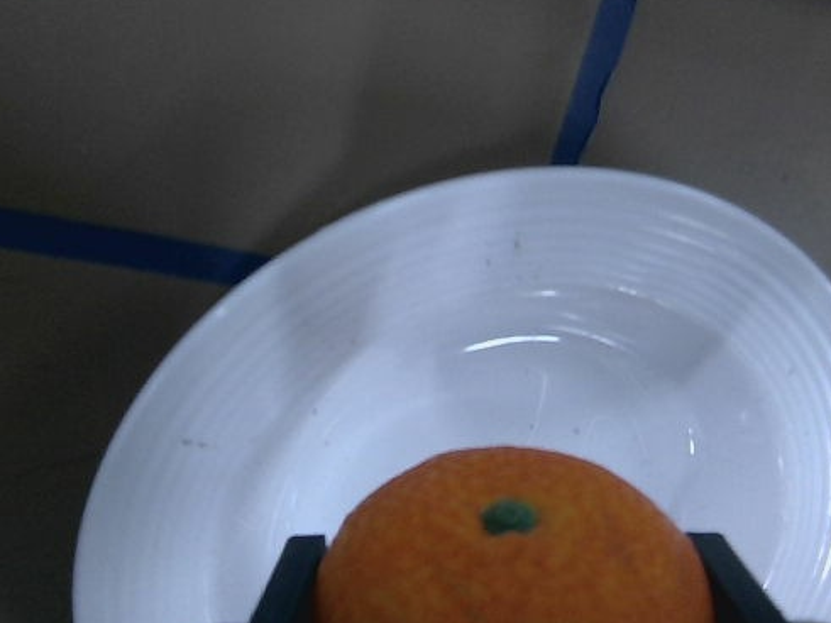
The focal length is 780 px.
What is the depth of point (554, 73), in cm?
20.4
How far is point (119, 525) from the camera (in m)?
0.177
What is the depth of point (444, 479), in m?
0.142
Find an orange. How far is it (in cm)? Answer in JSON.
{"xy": [498, 569], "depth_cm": 12.3}
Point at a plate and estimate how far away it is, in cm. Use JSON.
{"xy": [615, 319], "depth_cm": 20.4}
